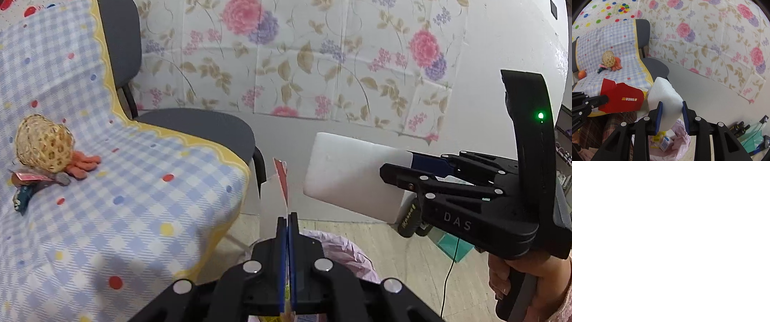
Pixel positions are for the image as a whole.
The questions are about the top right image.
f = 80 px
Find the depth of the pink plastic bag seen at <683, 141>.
approximately 0.275 meters
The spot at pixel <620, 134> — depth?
approximately 0.047 meters
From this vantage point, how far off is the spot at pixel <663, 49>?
approximately 0.626 meters
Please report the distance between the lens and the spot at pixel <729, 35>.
approximately 0.280 meters
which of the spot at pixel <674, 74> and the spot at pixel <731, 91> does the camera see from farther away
the spot at pixel <674, 74>
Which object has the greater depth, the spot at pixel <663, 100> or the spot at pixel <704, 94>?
the spot at pixel <704, 94>
